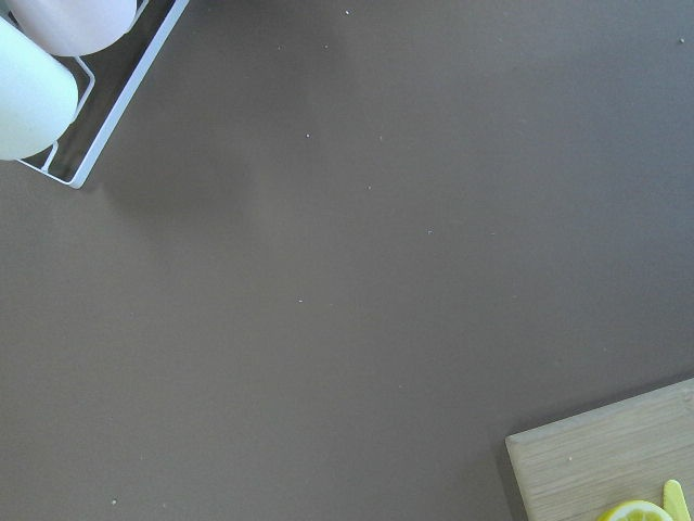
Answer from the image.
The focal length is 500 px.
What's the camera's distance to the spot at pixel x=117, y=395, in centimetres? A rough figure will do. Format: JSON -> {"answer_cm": 39}
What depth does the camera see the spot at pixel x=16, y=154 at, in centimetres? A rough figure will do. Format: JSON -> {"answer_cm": 32}
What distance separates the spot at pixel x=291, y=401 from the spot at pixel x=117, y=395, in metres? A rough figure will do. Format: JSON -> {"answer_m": 0.13}
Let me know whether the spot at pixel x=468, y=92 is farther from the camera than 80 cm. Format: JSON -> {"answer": false}
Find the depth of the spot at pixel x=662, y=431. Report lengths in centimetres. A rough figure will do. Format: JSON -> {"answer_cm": 38}
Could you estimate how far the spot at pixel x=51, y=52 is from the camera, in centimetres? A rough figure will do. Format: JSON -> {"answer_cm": 33}
